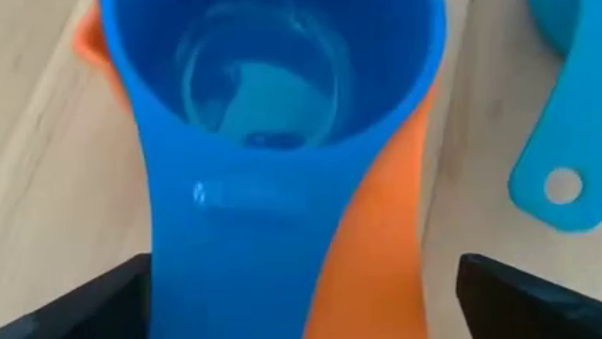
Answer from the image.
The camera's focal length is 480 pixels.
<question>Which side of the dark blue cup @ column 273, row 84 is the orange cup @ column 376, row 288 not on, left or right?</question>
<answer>left</answer>
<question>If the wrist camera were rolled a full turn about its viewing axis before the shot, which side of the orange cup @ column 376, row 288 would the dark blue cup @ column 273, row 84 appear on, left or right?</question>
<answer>left</answer>
